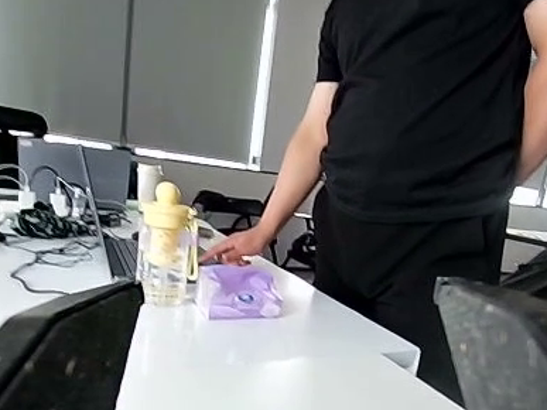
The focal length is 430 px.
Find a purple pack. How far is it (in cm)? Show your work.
Location: (232, 291)
Edges: (197, 292), (277, 292)
Apparent size = 277 − 197 = 80 px
Actual size ≈ 12.2 cm
Depth = focal length × actual size / apparent size = 430 × 12.2 / 80 = 65.6 cm
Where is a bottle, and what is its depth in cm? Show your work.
Location: (166, 263)
Edges: (167, 183), (167, 304)
Apparent size = 304 − 183 = 121 px
Actual size ≈ 18.3 cm
Depth = focal length × actual size / apparent size = 430 × 18.3 / 121 = 65.0 cm
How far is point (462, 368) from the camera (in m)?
0.09
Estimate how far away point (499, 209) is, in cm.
69.2
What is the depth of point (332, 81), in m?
0.89
